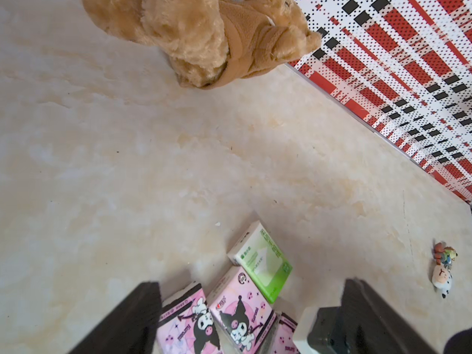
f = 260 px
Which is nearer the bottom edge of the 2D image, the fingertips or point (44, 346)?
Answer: Point (44, 346) is nearer the bottom of the 2D image than the fingertips.
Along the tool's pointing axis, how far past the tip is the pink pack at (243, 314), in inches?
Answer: Roughly 4.3 inches.
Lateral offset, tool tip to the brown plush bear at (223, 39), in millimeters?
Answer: Best guess: 29 millimeters to the left.
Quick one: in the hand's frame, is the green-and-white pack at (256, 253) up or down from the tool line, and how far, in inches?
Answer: It's 6.2 inches down in the gripper's frame.
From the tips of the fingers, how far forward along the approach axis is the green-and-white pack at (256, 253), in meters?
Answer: Something like 0.160 meters.
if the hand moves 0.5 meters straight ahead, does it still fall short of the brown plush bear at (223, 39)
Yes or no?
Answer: no
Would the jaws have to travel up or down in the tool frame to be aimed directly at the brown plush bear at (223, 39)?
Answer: Move up.
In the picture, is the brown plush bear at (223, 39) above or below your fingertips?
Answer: The brown plush bear at (223, 39) appears above the fingertips in the picture.
